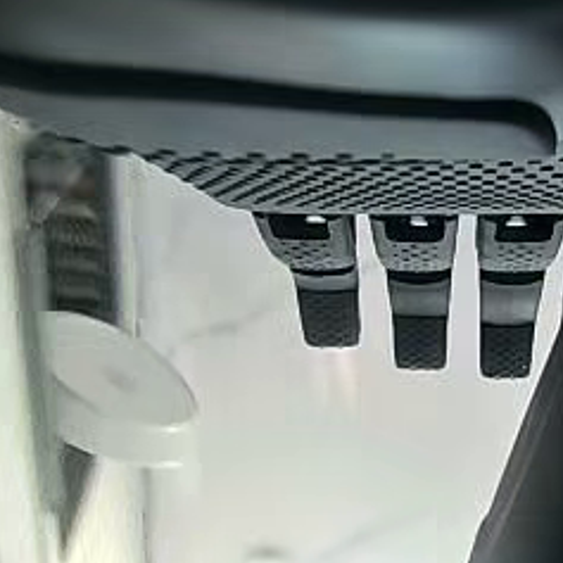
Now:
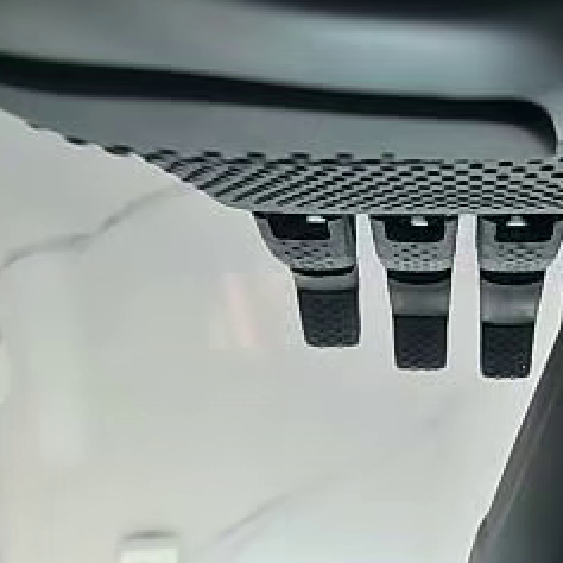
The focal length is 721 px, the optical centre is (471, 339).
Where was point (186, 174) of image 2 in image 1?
on the gripper
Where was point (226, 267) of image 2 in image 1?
hidden
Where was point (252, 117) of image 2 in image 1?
on the gripper
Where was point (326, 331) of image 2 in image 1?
on the gripper
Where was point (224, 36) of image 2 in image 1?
on the gripper
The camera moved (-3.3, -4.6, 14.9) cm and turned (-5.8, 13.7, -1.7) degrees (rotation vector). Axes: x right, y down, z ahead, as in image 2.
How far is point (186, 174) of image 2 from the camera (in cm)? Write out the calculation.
Match in image 1: it moves with the camera, so can't triangulate
Estimated depth ≈ 9.1 cm
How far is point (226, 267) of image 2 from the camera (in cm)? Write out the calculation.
Match in image 1: hidden, so can't triangulate
Estimated depth ≈ 80.1 cm
